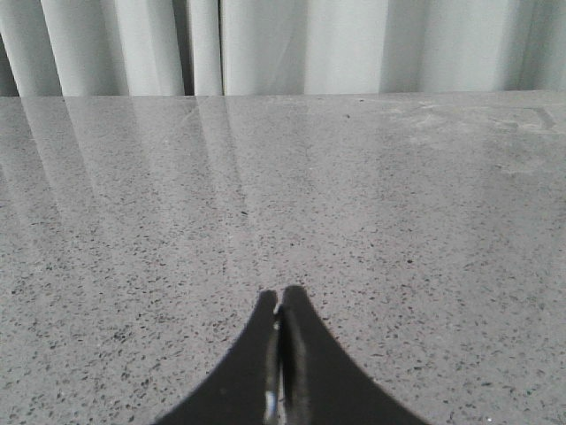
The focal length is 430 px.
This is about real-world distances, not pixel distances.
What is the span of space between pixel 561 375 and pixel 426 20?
52.3 centimetres

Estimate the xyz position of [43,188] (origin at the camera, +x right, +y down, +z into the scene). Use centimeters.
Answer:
(-20.6, -1.2, 38.2)

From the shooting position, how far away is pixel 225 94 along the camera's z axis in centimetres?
65.3

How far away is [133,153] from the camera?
44.9cm

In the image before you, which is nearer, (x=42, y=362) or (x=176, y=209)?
(x=42, y=362)

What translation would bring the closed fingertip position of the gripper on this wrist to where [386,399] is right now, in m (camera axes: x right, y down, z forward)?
(0.013, -0.002, -0.050)

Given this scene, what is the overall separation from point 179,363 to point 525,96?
56.6cm

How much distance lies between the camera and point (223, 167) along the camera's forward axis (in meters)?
0.410

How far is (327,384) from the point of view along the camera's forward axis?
0.232 feet

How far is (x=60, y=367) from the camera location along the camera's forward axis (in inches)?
8.10

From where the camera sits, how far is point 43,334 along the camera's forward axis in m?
0.225

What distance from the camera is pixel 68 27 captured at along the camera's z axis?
63.9 cm

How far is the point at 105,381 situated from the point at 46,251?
133mm

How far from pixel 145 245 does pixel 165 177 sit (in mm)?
112

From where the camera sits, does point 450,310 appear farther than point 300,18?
No

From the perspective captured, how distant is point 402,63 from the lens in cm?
61.9

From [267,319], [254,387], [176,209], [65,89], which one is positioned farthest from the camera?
[65,89]

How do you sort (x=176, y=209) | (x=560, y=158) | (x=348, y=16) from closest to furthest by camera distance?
1. (x=176, y=209)
2. (x=560, y=158)
3. (x=348, y=16)

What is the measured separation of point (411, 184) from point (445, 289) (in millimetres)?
135

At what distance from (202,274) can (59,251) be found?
0.105m

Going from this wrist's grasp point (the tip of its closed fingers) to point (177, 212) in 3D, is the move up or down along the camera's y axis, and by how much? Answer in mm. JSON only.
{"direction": "up", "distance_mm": 24}

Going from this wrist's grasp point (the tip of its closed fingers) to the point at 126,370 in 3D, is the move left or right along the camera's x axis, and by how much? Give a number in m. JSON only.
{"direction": "left", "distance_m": 0.073}

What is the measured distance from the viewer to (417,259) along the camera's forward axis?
26.8 cm

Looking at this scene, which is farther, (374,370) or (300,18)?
(300,18)

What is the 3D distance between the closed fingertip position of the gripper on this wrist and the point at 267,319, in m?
0.024

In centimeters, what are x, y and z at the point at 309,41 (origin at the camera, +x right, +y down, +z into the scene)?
(4.1, -22.6, 61.6)

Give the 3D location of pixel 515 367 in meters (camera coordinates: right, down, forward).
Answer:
(0.105, 0.073, 0.195)
